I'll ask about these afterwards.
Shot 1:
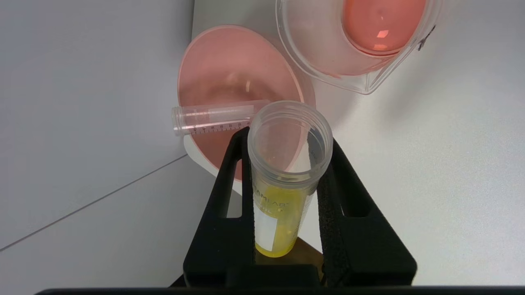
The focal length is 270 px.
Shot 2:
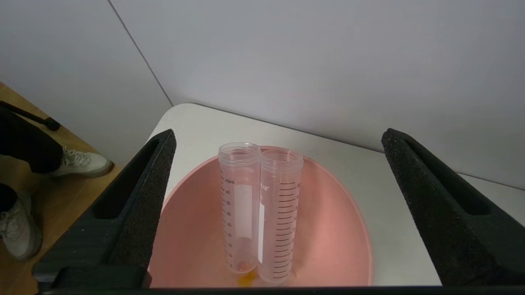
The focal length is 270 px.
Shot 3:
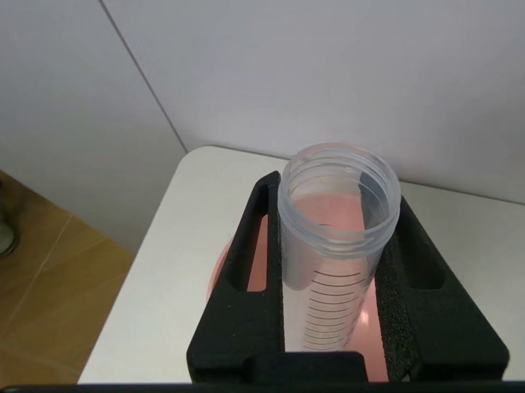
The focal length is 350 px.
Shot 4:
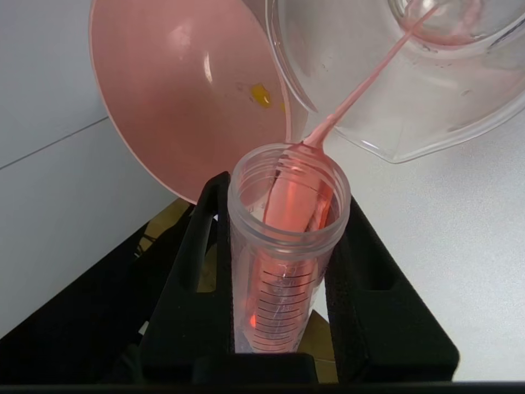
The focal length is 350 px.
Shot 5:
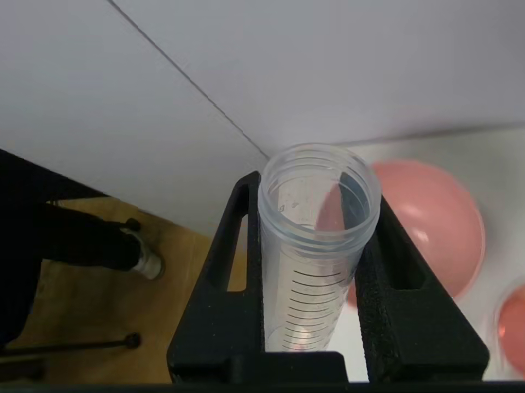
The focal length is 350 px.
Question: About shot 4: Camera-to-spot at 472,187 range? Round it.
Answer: In camera coordinates, the spot at 472,187 has a depth of 22cm.

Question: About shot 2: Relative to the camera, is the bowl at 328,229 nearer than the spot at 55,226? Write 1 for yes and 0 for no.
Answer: 1

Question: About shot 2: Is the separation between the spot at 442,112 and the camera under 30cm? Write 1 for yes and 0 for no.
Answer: 1

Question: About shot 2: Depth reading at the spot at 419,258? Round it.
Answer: The spot at 419,258 lies at roughly 23cm from the camera.

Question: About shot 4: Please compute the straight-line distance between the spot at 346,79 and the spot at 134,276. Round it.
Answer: The vector from the spot at 346,79 to the spot at 134,276 has a length of 125cm.

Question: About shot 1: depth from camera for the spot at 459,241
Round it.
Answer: The estimated depth of the spot at 459,241 from the camera is 25cm.

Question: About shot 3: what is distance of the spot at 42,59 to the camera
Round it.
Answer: Along the camera's viewing axis, the spot at 42,59 is 32cm out.

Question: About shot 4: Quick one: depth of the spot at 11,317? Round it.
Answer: The distance between the lens and the spot at 11,317 is 56cm.

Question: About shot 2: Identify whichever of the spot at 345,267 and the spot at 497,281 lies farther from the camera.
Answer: Looking at the spot at 345,267 and the spot at 497,281, the one further back is the spot at 345,267.

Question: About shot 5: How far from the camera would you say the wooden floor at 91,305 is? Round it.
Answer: The camera is separated from the wooden floor at 91,305 by 162cm.

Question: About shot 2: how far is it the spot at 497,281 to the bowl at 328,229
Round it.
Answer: The direct distance between the spot at 497,281 and the bowl at 328,229 works out to 16cm.

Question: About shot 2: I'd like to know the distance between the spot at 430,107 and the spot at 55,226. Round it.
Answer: The segment joining the spot at 430,107 and the spot at 55,226 has a length of 133cm.

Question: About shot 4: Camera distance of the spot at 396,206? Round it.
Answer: Along the camera's viewing axis, the spot at 396,206 is 26cm out.

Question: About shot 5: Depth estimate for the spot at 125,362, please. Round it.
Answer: Relative to the camera, the spot at 125,362 sits at a depth of 143cm.

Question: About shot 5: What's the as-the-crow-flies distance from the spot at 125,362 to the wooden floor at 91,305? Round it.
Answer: distance from the spot at 125,362 to the wooden floor at 91,305 is roughly 35cm

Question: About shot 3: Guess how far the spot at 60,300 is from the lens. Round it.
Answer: The camera's distance to the spot at 60,300 comes out to 112cm.

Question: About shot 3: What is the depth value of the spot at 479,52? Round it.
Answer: The spot at 479,52 has a depth from the camera of 19cm.

